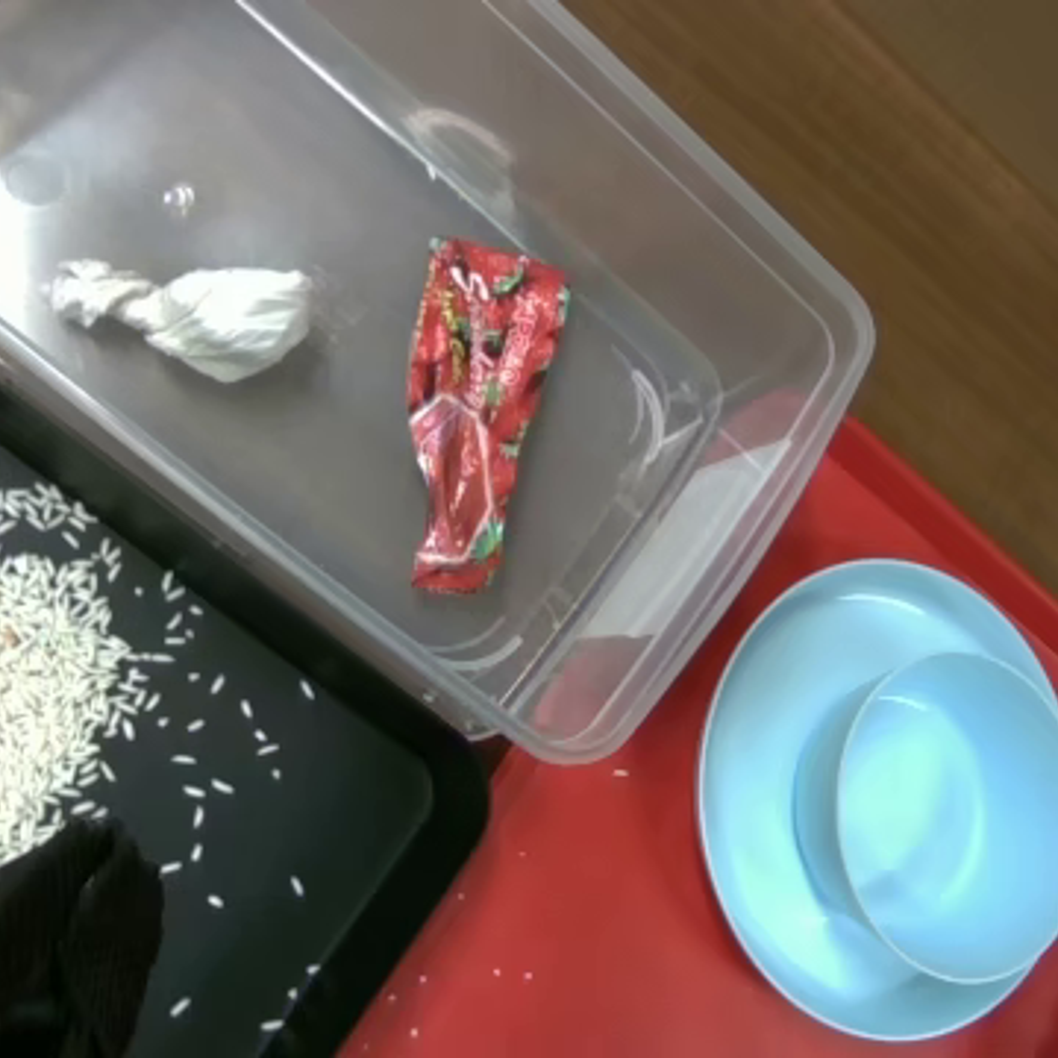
Based on this photo, what's the distance between the black tray located at (x=365, y=821) and the red wrapper located at (x=489, y=318)? -> As the crow flies, the black tray located at (x=365, y=821) to the red wrapper located at (x=489, y=318) is 186 mm.
Width across the red wrapper, please. -> Measured across, the red wrapper comes to 43 mm.
Estimate how far from the lens the red tray located at (x=574, y=956) is. -> The photo places the red tray located at (x=574, y=956) at a depth of 336 mm.
